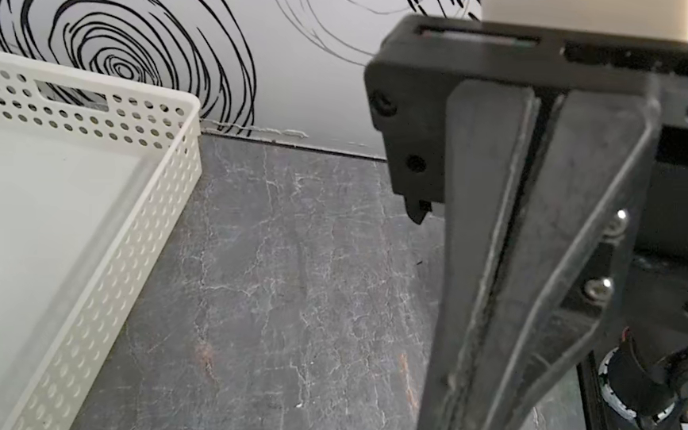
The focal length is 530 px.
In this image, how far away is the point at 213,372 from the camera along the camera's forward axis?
0.462 m

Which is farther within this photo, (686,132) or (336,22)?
(336,22)

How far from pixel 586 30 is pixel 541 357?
0.237 ft

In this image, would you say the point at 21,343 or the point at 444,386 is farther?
the point at 21,343

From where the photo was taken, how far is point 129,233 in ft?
1.540

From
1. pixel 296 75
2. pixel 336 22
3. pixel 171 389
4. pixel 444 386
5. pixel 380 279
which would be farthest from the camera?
pixel 296 75

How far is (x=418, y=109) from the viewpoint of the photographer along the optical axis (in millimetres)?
134

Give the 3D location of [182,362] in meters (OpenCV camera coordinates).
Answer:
(-0.129, 0.117, 0.469)

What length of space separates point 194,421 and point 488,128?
1.289 ft

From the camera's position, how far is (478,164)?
4.31 inches

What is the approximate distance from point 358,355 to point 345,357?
0.011 meters

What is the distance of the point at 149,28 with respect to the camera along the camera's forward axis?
25.29 inches

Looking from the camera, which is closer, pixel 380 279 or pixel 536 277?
pixel 536 277

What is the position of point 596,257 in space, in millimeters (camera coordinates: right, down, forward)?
(61, 10, 119)

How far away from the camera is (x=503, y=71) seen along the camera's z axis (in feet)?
0.389

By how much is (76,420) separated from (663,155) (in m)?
0.448

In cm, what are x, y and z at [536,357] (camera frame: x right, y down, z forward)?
(4.6, 3.2, 11.8)

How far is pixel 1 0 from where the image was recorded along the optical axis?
2.129ft

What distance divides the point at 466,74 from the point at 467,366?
0.206 feet

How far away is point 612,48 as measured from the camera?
0.112m

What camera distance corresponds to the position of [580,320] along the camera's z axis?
126 millimetres

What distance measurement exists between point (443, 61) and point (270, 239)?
1.454ft

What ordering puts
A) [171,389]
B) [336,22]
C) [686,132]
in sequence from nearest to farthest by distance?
1. [686,132]
2. [171,389]
3. [336,22]
